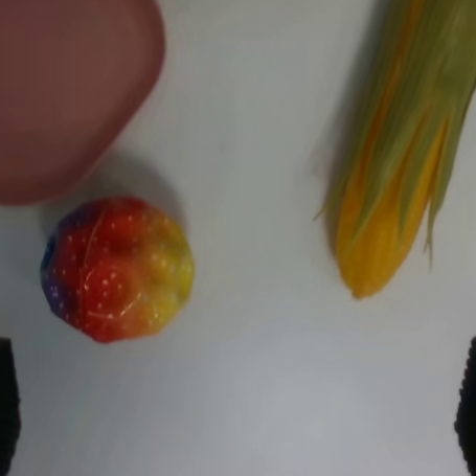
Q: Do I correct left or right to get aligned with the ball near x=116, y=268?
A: left
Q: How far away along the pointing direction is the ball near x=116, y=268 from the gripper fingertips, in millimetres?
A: 130 mm
